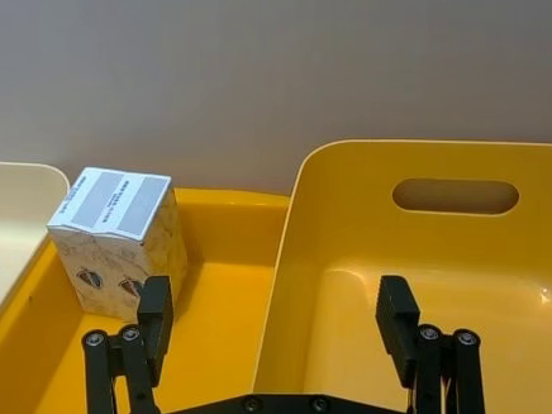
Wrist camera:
How much distance separates the camera from the deep yellow tub at (547, 270)? (Unit: centimeters) Spell it out.
Answer: thirty-seven centimetres
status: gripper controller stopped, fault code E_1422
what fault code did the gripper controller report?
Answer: the gripper controller reported fault code E_1422.
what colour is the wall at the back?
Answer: the wall at the back is grey.
How far would I have to move to get from the surface at (328, 184) to the surface at (182, 127) in a straight line? (Unit: centimeters) Spell it out.
Answer: eleven centimetres
Work out how far the deep yellow tub at (547, 270) is from the surface at (85, 63). (Unit: centimeters) Spell it out.
Answer: thirty-six centimetres
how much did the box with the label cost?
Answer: can't tell from the photo
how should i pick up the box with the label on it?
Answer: grip opposite sides gently, don't crush it
